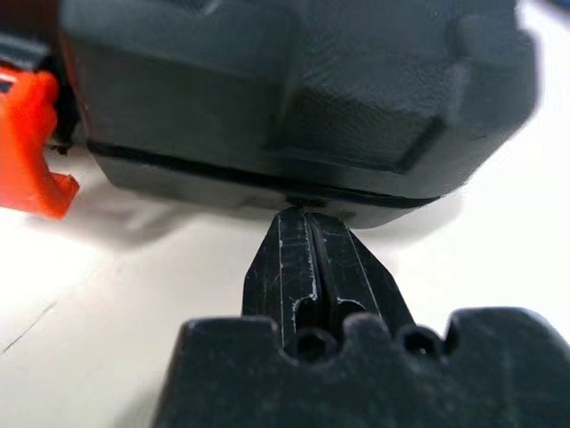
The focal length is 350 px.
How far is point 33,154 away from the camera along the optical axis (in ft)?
0.234

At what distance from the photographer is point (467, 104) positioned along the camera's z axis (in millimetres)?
66

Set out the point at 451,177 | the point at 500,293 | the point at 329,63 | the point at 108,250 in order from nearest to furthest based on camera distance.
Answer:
1. the point at 329,63
2. the point at 451,177
3. the point at 108,250
4. the point at 500,293

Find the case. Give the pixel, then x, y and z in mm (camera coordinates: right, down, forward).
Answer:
(294, 89), at (3, -22, 62)

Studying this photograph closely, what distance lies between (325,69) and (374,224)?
0.198 feet

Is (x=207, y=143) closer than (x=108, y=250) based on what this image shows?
Yes

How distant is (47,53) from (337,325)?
0.078 m

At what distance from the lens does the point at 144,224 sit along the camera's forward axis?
11.0 cm

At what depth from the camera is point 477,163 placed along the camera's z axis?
80 mm

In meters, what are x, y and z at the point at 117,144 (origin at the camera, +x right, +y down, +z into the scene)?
(-0.035, -0.014, 0.075)

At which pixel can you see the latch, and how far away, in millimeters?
[31,143], 70 millimeters

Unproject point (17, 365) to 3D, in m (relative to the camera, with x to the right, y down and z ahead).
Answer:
(-0.068, 0.040, 0.090)

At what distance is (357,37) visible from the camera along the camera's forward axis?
63 mm

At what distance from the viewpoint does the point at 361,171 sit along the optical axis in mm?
77

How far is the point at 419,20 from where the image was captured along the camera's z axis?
0.067 meters

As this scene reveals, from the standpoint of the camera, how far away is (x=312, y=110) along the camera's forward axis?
0.067 m

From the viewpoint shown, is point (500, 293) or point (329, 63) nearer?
point (329, 63)

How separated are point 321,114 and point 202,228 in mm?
62
